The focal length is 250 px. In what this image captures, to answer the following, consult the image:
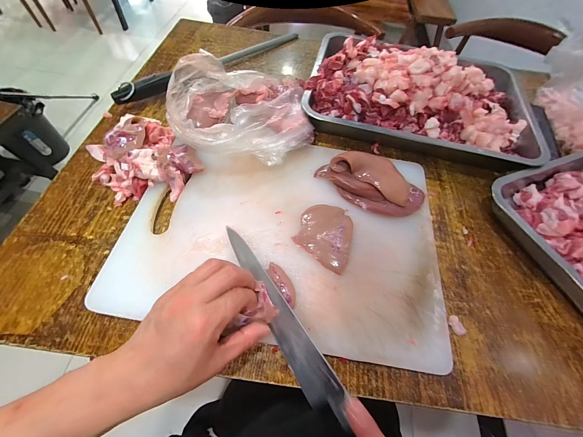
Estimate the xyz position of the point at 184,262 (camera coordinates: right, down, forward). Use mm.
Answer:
(-124, 51, 286)

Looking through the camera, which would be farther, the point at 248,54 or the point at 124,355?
the point at 248,54

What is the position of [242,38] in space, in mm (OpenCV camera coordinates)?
(-113, -417, 572)

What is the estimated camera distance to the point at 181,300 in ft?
0.676

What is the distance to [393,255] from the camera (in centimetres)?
31.2

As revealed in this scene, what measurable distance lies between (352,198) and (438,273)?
0.142m

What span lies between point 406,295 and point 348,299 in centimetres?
7.0

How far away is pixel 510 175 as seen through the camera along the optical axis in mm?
350

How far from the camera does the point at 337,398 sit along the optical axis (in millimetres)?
210

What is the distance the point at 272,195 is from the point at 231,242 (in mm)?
88

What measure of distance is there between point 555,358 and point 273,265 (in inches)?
13.10

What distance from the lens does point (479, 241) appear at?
0.346 metres

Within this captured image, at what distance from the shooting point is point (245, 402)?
15.99 inches

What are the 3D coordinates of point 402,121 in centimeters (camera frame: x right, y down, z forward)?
(18.0, -15.8, 39.9)

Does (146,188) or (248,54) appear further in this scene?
(248,54)

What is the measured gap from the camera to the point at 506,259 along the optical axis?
0.335 meters

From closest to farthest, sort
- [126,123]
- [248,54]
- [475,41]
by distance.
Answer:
1. [126,123]
2. [248,54]
3. [475,41]

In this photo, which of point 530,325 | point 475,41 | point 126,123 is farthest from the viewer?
point 475,41

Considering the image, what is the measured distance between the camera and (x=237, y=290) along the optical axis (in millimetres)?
230

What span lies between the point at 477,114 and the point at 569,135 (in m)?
0.204

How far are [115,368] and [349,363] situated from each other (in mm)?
212

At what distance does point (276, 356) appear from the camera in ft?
0.846
